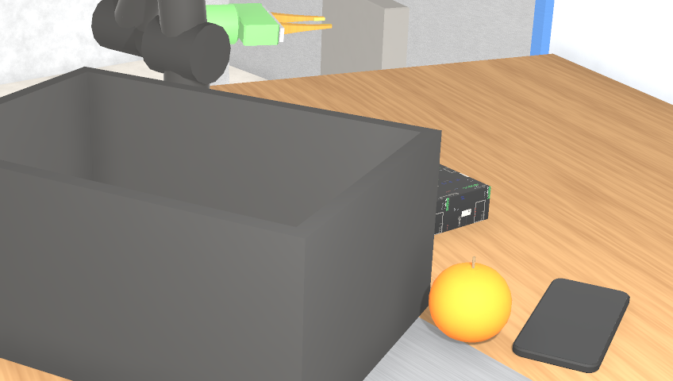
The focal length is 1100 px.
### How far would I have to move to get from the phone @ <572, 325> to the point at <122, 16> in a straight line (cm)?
~70.0 centimetres

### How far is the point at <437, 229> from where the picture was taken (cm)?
~116.3 centimetres

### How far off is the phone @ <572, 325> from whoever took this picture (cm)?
~97.2 centimetres

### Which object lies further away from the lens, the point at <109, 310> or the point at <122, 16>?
the point at <122, 16>

